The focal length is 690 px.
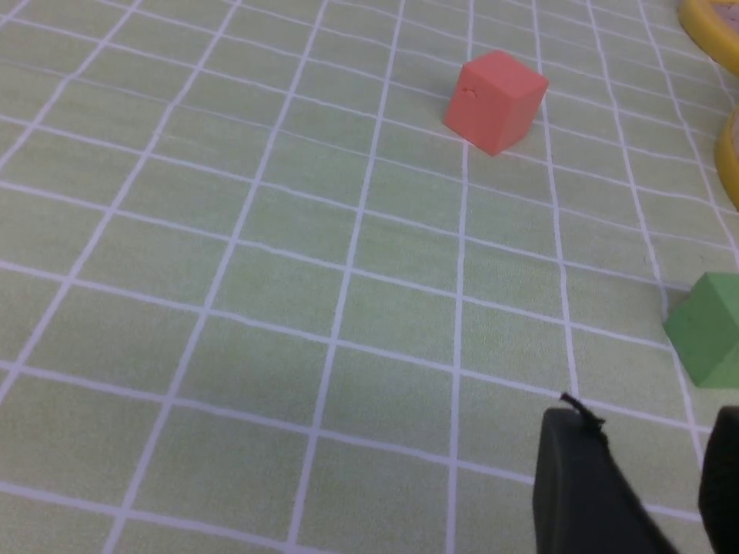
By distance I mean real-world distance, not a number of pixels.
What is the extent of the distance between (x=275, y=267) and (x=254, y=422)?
0.072 metres

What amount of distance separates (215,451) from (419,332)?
9.2cm

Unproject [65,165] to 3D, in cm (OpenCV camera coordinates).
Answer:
(-12.3, -4.5, 28.6)

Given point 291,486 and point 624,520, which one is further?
point 291,486

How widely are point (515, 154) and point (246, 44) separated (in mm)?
160

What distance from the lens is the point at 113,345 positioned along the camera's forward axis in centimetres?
23.0

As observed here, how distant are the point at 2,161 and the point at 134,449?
14.2 centimetres

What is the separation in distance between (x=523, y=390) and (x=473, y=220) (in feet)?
0.318

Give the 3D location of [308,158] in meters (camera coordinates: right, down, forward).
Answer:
(-0.029, -0.056, 0.330)

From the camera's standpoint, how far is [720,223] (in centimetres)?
37.9

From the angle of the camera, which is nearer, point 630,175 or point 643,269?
point 643,269

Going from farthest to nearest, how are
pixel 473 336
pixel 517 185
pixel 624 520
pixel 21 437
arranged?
pixel 517 185 > pixel 473 336 > pixel 21 437 > pixel 624 520

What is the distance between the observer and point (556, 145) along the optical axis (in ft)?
1.292

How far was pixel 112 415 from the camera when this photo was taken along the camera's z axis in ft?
0.697

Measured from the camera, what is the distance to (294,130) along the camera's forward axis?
343 millimetres

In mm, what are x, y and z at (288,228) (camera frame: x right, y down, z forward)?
(-34, -20, 292)

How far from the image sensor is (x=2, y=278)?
9.38 inches

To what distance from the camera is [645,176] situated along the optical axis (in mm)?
394

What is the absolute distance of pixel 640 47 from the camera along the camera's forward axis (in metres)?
0.528

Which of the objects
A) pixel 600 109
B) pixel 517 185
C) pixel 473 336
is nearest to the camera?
pixel 473 336

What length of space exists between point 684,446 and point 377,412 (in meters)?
0.120

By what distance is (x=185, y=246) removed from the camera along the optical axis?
270 millimetres

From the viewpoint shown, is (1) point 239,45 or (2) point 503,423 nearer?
(2) point 503,423
